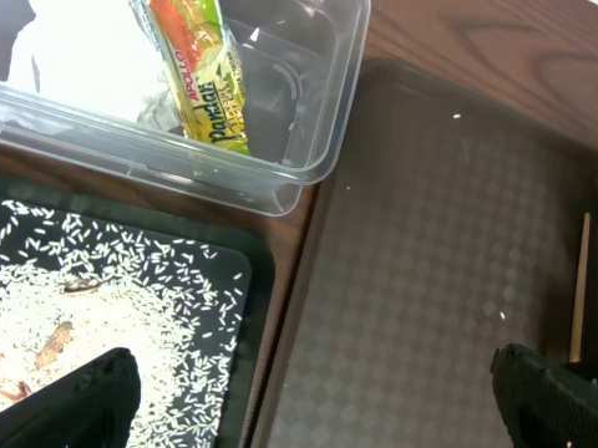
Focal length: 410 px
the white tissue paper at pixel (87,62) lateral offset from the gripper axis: left by 0.153 meters
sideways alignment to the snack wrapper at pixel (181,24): left by 0.084 meters
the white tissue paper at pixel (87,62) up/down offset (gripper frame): up by 0.051 meters
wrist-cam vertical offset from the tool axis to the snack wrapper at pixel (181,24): up by 0.074 meters
